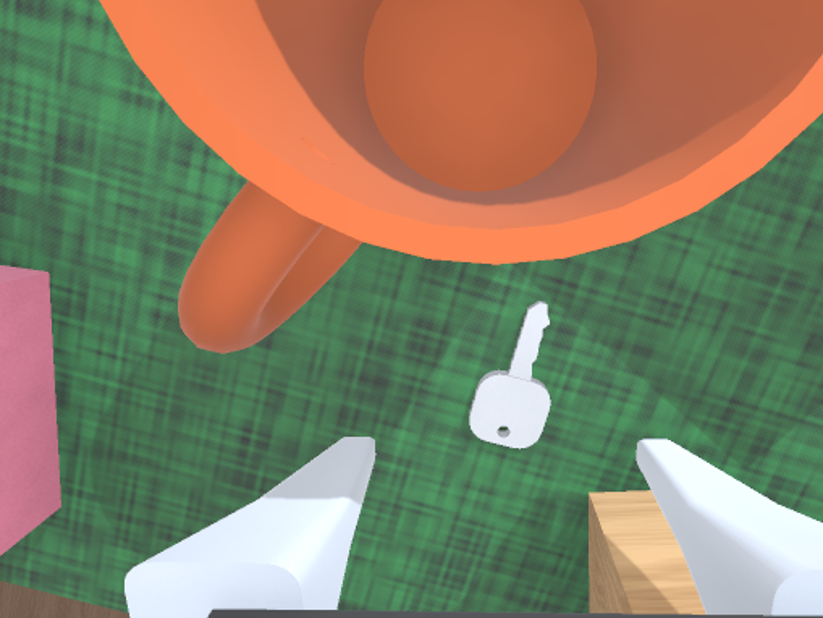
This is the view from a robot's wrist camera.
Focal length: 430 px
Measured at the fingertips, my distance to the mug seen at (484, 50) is 0.10 m.
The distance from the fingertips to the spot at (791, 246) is 0.10 m.
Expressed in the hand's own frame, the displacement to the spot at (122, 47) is 0.10 m to the left, 0.10 m up and 0.03 m forward.
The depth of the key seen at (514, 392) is 0.13 m.
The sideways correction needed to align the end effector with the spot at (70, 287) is 0.13 m to the left.
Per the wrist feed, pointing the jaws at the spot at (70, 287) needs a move up.
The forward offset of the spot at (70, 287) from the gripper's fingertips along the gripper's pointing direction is 0.03 m.
